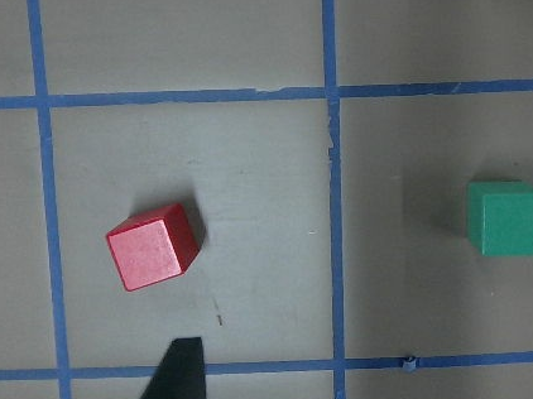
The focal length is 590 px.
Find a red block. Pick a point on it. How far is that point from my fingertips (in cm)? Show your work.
Where the fingertips would meet: pixel (378, 347), depth: about 16.0 cm
Red block: pixel (154, 248), depth: about 44.3 cm
Ahead = object depth - fingertip depth = 44.3 - 16.0 = 28.3 cm
Right of the fingertips: about -14.7 cm
Down from the fingertips: about 2.6 cm
Total distance = sqrt(ahead^2 + right^2 + down^2) = sqrt(28.3^2 + (-14.7)^2 + 2.6^2) = 32.0 cm
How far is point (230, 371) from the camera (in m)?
0.515
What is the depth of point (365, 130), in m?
0.491
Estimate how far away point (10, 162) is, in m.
0.489
